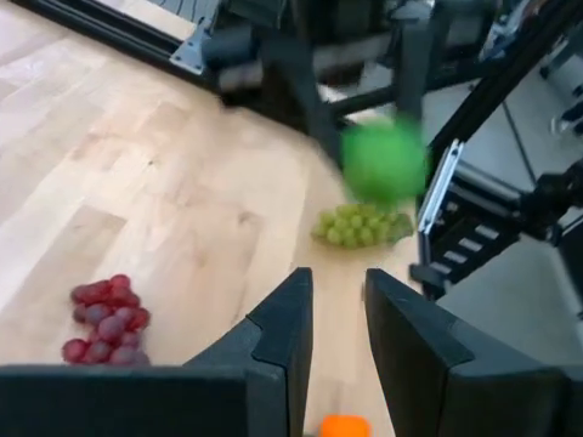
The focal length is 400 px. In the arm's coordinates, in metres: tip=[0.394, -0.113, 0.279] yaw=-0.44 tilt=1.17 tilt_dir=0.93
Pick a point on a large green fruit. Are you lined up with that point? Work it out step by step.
Large green fruit: at (384, 149)
Going straight down, the gripper lands: below the image
Gap right in the image: about 0.040 m
Gap up in the image: about 0.104 m
Image right, in the arm's axes = (cos(yaw), sin(yaw)) = (cos(-0.44), sin(-0.44)) = (0.905, -0.426)
Image up, in the arm's axes = (-sin(yaw), cos(yaw)) = (0.426, 0.905)
Move = gap right * image right + gap up * image up = 0.040 * (0.905, -0.426) + 0.104 * (0.426, 0.905) = (0.081, 0.077) m
New position = tip + move = (0.394, -0.113) + (0.081, 0.077) = (0.475, -0.036) m
Distance to move = sqrt(0.081^2 + 0.077^2) = 0.112 m
Lined up (within 0.02 m)? 0.112 >= 0.02, so no
